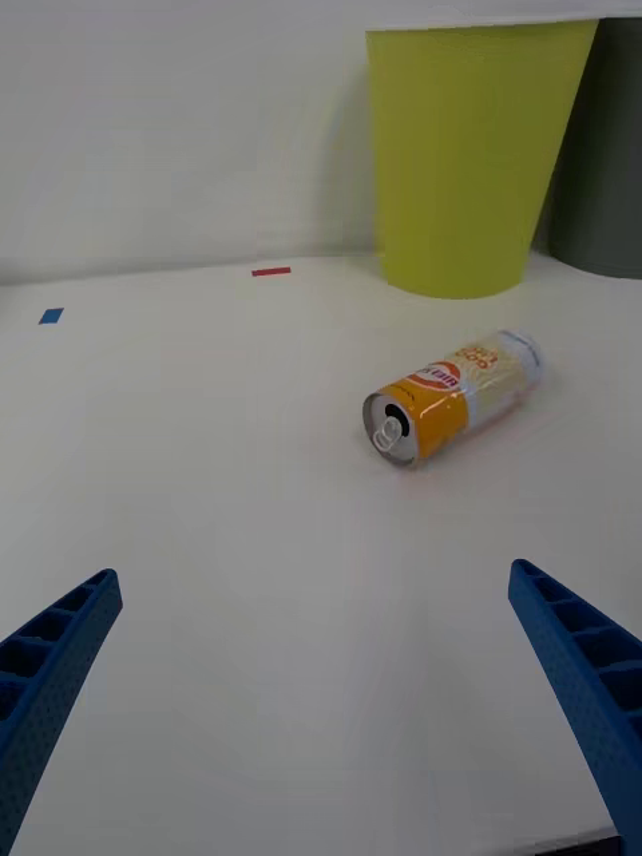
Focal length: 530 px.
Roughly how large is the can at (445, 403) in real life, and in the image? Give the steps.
True size ≈ 13.7 cm
Endpoints: (370, 442), (539, 355)
Size in pixels = √((539 - 370)² + (442 - 355)²) = 190 px
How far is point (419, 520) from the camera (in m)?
0.306
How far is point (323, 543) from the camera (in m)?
0.296
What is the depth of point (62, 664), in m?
0.105
